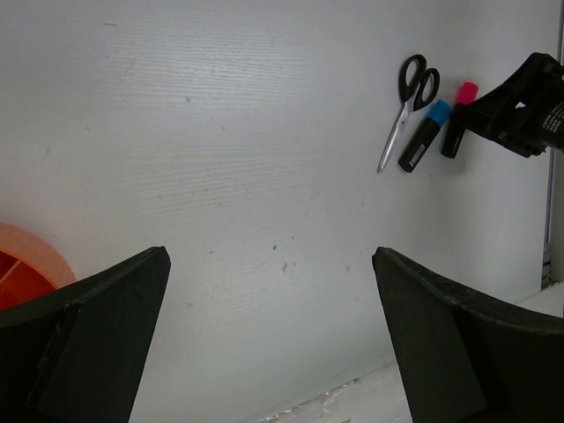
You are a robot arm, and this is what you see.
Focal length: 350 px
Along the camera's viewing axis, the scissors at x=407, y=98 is 42.9 centimetres out.
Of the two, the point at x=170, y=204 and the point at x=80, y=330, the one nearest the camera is the point at x=80, y=330.
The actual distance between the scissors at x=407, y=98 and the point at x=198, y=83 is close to 26.0 centimetres.
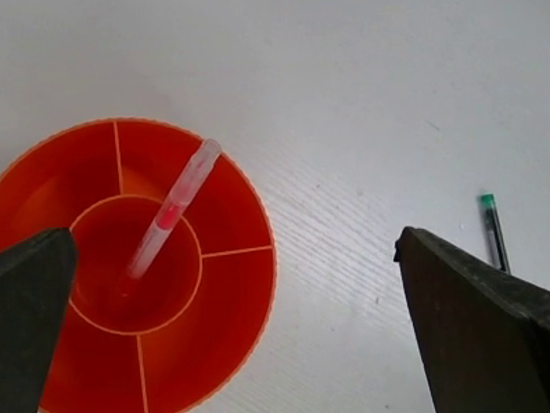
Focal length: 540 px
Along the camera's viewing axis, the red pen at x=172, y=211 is 22.5 centimetres out.
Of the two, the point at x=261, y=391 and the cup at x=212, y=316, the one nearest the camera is the cup at x=212, y=316.
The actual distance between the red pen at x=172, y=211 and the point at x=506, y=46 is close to 37.4 centimetres.
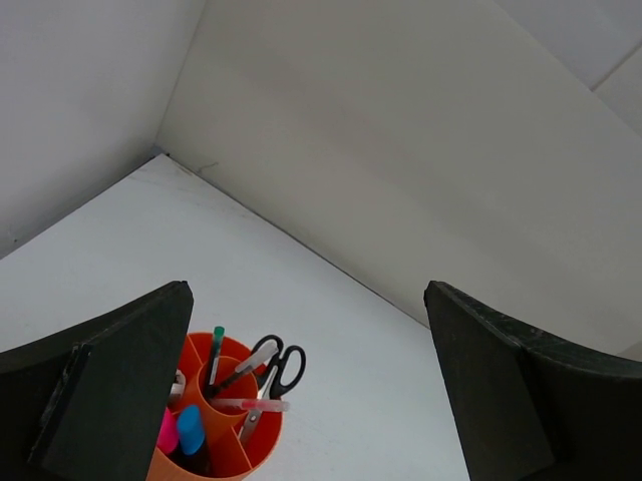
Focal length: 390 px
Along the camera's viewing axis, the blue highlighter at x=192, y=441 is 32.9 centimetres out.
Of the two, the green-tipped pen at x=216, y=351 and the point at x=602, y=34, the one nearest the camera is the green-tipped pen at x=216, y=351.
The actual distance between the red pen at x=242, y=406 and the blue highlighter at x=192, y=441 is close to 5.0 centimetres.
